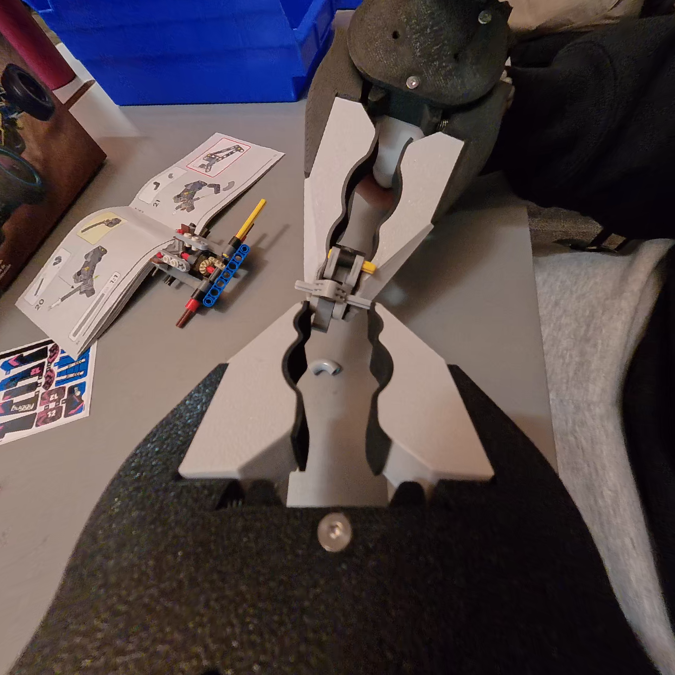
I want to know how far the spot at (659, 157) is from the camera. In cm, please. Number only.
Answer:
18.6
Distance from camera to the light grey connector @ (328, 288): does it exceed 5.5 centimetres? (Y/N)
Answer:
Y
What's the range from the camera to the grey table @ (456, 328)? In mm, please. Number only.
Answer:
192
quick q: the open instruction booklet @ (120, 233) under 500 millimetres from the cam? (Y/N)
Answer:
Y
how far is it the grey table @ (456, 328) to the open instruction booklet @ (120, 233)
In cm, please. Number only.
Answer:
29.0
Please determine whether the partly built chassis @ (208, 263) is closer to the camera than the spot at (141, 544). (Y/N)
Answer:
N
